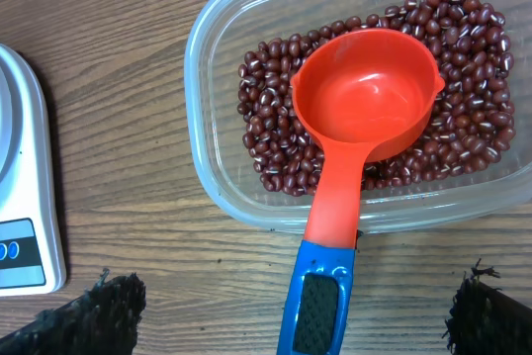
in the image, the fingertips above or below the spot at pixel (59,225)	below
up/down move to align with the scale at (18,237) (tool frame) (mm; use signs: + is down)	79
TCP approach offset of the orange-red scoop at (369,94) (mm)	100
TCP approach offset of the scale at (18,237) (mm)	138
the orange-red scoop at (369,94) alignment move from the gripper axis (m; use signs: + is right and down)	(0.035, -0.040)
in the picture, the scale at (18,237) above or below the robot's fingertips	above
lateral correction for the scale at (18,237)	left
